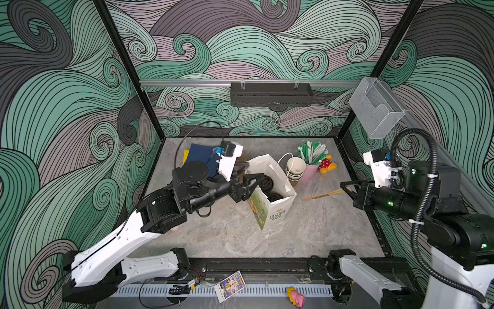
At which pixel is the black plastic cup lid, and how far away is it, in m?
(276, 196), 0.825 m
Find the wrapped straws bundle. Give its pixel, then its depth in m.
(313, 153), 0.946 m
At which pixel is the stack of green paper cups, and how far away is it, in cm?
(295, 172), 87.2 cm
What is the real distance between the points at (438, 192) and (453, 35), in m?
0.610
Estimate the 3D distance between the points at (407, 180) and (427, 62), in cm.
61.4
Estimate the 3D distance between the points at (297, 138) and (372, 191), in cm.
83.6
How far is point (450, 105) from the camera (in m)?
0.613
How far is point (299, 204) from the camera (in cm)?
93.5
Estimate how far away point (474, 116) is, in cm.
55.0
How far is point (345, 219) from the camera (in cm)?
88.7
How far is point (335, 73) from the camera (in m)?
0.946
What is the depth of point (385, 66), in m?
0.884
